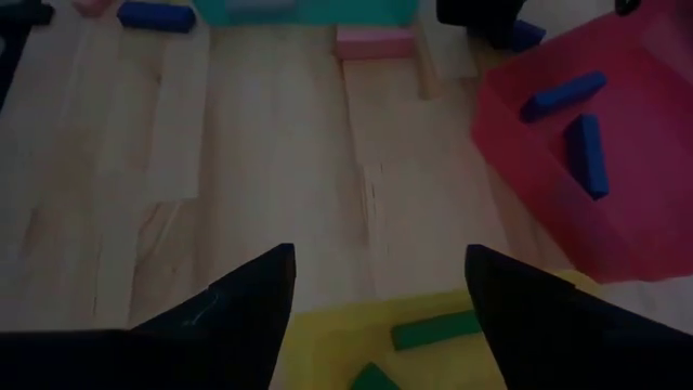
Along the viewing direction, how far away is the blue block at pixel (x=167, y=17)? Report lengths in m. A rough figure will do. The camera is 0.37 m from the blue block at pixel (x=167, y=17).
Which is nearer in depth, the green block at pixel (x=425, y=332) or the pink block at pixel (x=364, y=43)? The green block, I think.
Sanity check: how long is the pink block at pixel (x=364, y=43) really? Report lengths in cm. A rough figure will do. 8 cm.
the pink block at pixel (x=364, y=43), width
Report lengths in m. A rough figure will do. 0.03 m, roughly.
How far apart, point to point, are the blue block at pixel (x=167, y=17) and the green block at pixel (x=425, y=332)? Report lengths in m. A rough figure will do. Close to 0.40 m.
